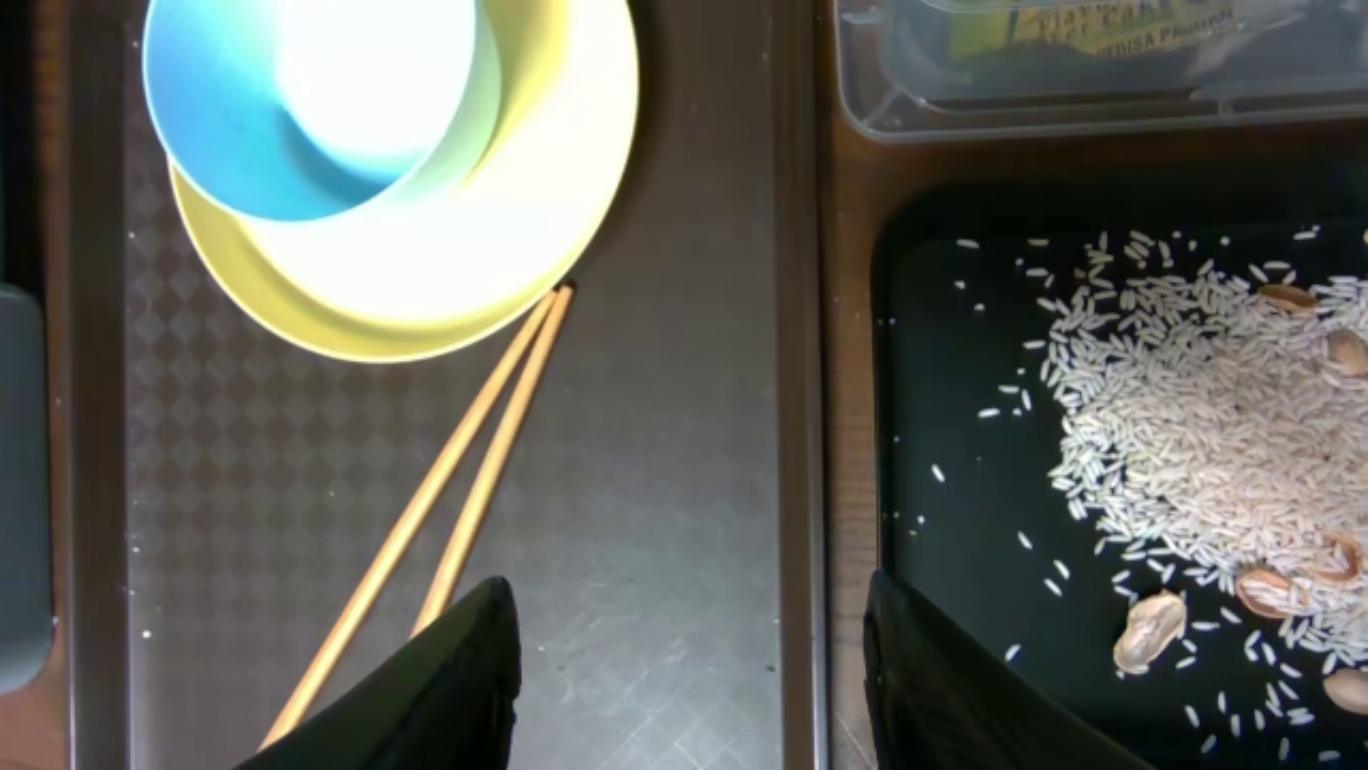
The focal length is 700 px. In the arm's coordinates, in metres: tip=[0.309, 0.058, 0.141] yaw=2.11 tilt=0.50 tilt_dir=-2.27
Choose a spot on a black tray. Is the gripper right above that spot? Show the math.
Black tray: pixel (962, 321)
Going straight down, the gripper lands at: (754, 500)
Offset right in the image: about 0.069 m
Offset up in the image: about 0.060 m
Image right, in the arm's axes = (cos(yaw), sin(yaw)) = (cos(2.11), sin(2.11)) = (-0.513, 0.858)
Image up, in the arm's axes = (-sin(yaw), cos(yaw)) = (-0.858, -0.513)
Move = offset right * image right + offset up * image up = 0.069 * (-0.513, 0.858) + 0.060 * (-0.858, -0.513) = (-0.087, 0.028) m
Goal = tip + move = (0.309, 0.058) + (-0.087, 0.028) = (0.222, 0.086) m
Distance to move = sqrt((-0.087)^2 + 0.028^2) = 0.091 m
Lined up (within 0.02 m)? 0.091 >= 0.02, so no
